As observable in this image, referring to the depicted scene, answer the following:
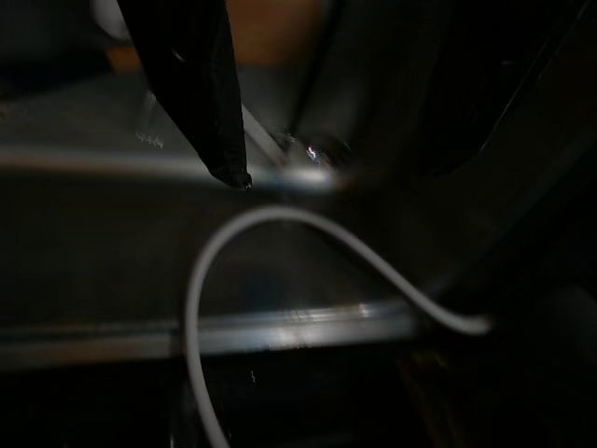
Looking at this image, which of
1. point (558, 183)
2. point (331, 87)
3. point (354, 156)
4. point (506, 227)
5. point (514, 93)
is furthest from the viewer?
point (354, 156)

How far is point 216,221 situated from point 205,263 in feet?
0.21

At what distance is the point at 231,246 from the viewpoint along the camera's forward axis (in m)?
0.38

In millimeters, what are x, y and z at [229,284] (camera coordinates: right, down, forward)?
(-66, 52, 354)

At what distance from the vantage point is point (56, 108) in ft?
1.11

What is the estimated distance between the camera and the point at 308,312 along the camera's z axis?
0.36 meters

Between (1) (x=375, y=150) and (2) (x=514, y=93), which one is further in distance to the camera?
(1) (x=375, y=150)

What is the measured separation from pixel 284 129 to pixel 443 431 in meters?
0.36

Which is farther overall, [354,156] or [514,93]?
[354,156]

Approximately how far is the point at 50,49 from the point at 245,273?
0.26 m

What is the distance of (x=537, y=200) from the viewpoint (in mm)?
298

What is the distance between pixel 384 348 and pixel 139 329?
9.83 inches

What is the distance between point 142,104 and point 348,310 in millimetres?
284

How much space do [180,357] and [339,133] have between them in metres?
0.30

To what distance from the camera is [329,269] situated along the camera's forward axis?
1.307 ft

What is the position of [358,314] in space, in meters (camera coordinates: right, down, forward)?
(0.061, 0.084, 0.371)

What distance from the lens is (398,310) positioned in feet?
1.27

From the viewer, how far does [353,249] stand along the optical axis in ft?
1.26

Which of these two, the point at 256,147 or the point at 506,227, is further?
the point at 256,147

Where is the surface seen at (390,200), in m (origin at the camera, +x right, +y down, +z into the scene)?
(0.107, -0.035, 0.430)

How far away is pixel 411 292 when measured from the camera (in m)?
0.37

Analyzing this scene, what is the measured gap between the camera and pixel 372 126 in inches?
17.16

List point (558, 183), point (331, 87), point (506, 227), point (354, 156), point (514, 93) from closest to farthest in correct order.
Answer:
point (514, 93)
point (558, 183)
point (506, 227)
point (331, 87)
point (354, 156)
